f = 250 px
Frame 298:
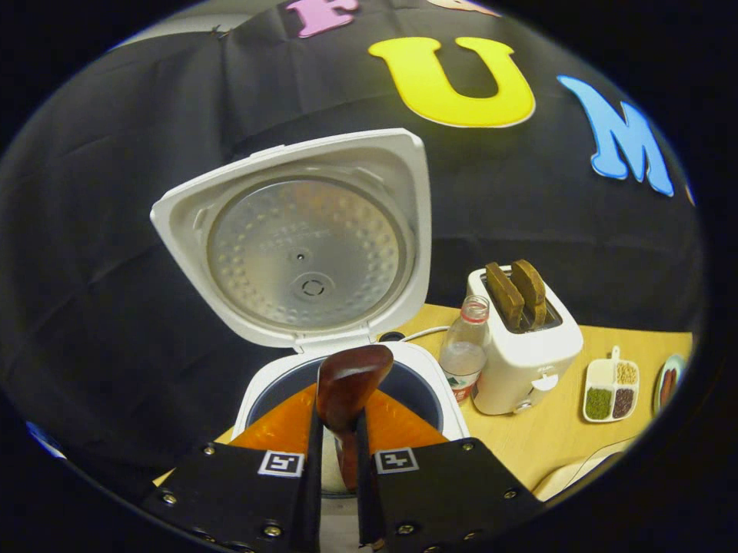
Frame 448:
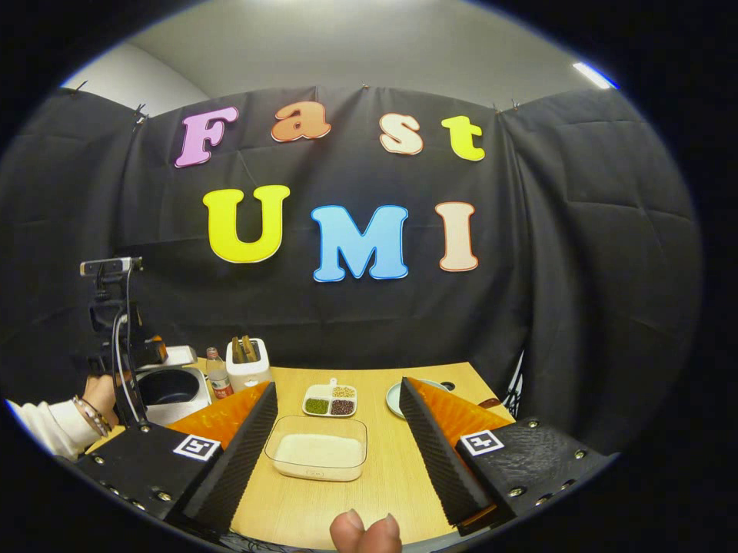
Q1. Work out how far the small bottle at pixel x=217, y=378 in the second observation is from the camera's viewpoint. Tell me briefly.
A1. Roughly 53.5 cm.

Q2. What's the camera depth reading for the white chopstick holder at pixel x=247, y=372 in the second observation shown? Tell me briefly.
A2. About 55.3 cm from the camera.

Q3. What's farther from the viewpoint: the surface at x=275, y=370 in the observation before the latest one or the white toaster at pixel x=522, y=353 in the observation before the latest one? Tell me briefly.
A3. the surface at x=275, y=370 in the observation before the latest one

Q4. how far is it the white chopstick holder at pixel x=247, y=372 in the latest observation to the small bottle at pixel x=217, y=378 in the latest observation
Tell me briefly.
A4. About 10.3 cm apart.

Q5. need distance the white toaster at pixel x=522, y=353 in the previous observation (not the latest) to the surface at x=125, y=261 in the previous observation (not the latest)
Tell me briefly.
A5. The distance is about 94.3 cm.

